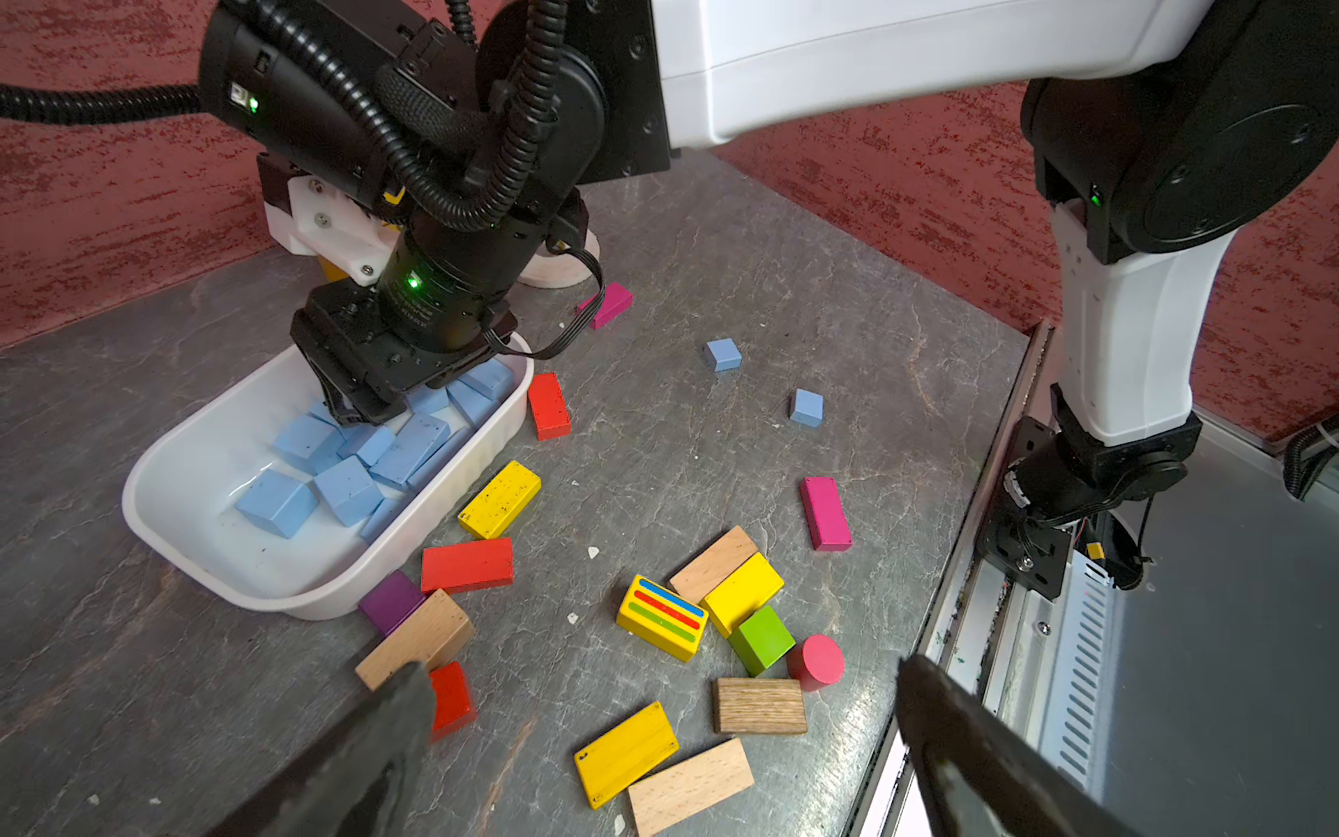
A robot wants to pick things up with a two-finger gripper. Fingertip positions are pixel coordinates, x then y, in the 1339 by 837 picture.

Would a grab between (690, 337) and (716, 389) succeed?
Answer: No

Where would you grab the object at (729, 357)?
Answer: [[687, 362], [751, 355]]

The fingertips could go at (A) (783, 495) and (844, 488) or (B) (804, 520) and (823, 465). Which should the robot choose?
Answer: A

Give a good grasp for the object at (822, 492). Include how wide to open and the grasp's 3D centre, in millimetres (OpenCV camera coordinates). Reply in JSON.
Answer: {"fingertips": [[798, 476], [832, 561]], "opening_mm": 76, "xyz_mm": [132, 85, 414]}

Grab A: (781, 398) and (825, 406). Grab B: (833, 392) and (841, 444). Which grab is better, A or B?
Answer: A

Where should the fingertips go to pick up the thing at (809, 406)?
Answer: [[780, 405], [827, 416]]

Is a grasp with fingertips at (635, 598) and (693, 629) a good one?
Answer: No

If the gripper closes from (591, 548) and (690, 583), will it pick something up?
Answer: No

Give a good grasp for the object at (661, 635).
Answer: [[648, 565], [677, 694]]

